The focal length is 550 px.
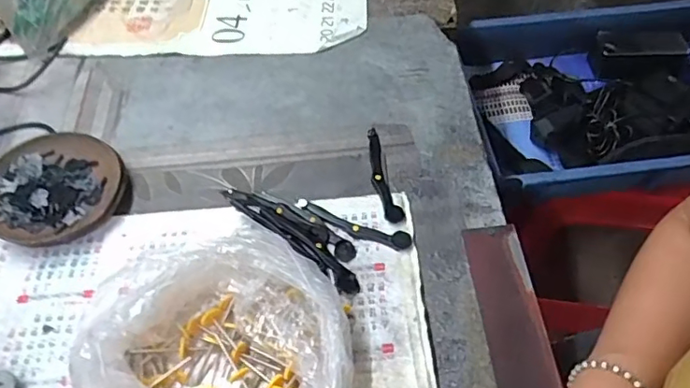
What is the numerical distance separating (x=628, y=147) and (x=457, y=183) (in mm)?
282

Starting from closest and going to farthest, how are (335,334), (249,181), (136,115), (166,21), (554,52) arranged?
(335,334) < (249,181) < (136,115) < (166,21) < (554,52)

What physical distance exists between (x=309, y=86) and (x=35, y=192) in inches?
10.86

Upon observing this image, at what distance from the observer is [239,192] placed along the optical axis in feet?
1.69

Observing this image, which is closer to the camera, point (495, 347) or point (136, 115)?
point (495, 347)

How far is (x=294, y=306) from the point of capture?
417 millimetres

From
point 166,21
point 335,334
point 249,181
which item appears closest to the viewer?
point 335,334

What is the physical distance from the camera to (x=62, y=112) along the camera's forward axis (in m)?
0.59

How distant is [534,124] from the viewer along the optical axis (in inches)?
28.01

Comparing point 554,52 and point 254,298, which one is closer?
point 254,298

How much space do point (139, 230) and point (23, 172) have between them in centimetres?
11.9

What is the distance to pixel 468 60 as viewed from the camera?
81.6cm

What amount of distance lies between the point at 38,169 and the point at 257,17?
29.4 centimetres

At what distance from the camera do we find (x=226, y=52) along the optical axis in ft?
2.07

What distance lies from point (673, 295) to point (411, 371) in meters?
0.19

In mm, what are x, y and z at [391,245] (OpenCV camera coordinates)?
(41, 45, 481)

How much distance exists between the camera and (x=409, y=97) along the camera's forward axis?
0.58 m

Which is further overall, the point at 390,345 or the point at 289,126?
the point at 289,126

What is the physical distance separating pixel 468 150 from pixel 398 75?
0.13m

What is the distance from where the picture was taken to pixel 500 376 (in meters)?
0.41

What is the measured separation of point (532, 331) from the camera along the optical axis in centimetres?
42.3

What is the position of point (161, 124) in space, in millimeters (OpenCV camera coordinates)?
(-187, -71, 576)

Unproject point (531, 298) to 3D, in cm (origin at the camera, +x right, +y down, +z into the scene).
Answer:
(15.3, 8.6, 44.1)
